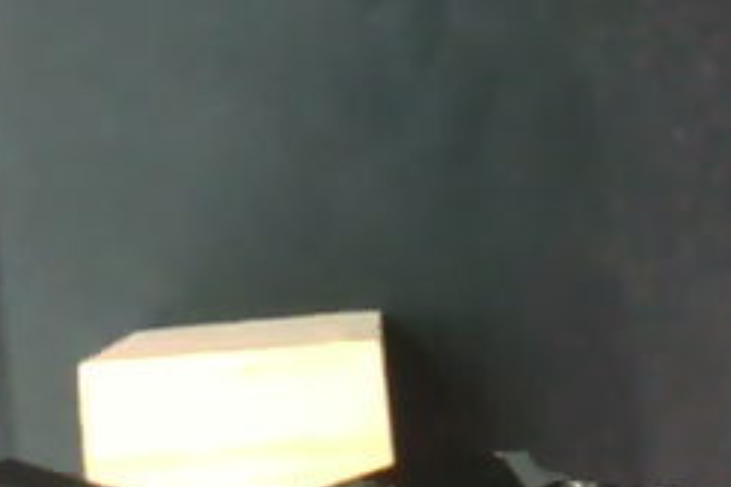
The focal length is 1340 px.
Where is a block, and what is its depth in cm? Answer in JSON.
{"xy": [239, 417], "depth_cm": 26.5}
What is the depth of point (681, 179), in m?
0.315
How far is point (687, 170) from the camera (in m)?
0.315
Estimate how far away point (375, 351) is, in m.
0.263
